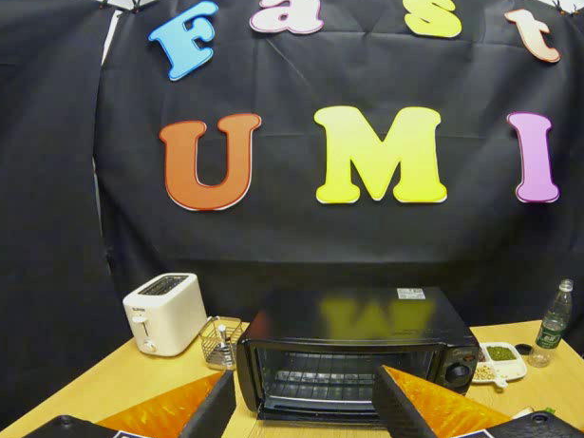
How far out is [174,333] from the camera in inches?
21.75

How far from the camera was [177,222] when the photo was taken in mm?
791

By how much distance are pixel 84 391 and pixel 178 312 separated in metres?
0.295

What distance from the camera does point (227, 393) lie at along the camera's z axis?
0.120m

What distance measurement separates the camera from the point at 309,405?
370mm

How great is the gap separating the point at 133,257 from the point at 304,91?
0.729m

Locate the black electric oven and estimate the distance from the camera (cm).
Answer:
(359, 342), 32.5 cm

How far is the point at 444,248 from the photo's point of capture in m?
0.671

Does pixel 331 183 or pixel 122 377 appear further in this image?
pixel 331 183

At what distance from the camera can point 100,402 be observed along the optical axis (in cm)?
37.1

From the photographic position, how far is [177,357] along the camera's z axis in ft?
1.799

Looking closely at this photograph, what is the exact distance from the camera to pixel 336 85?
711 mm

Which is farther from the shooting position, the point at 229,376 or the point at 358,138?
the point at 358,138

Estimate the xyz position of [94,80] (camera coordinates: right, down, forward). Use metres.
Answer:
(-0.652, -0.536, 0.741)

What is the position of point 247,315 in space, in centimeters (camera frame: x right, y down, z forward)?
(-12.3, 29.3, 77.1)

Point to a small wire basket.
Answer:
(222, 342)

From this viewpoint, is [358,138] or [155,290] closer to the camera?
[155,290]

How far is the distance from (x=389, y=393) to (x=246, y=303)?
0.699 m

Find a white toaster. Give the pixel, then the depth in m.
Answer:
[163, 313], 0.536 m

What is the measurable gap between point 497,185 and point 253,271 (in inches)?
26.65
